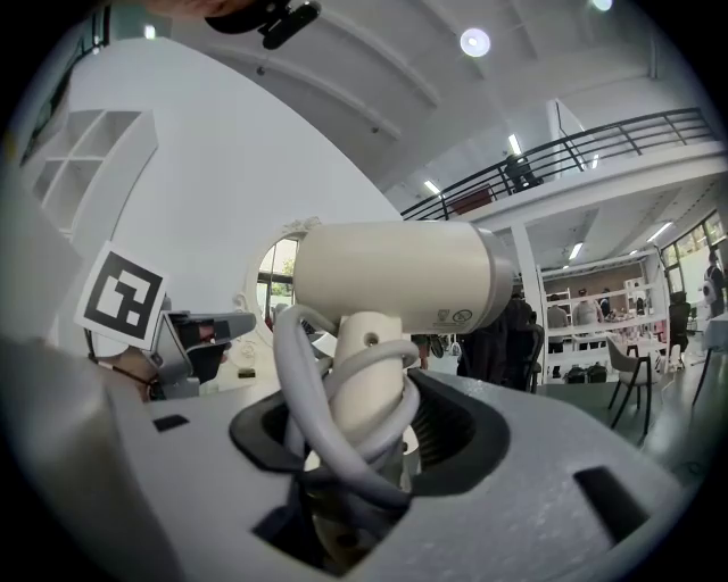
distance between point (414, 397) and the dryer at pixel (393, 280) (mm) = 63
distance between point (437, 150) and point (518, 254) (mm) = 3345
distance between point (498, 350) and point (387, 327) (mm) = 953
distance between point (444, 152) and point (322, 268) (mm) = 5184
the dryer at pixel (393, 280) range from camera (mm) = 94
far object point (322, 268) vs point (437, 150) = point (437, 150)
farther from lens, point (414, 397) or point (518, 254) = point (518, 254)
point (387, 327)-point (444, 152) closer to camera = point (387, 327)
